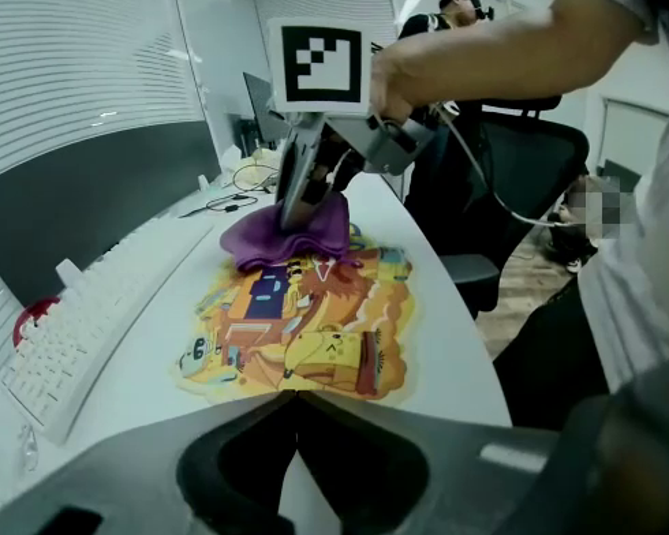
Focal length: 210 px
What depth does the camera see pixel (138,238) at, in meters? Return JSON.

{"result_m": 0.236}

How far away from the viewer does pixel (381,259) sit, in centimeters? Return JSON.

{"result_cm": 21.0}

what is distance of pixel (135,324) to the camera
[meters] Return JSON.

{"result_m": 0.141}

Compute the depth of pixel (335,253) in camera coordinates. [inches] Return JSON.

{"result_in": 8.4}

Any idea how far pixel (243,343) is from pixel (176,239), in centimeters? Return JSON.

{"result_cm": 21.9}

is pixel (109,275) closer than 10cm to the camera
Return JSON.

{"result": false}

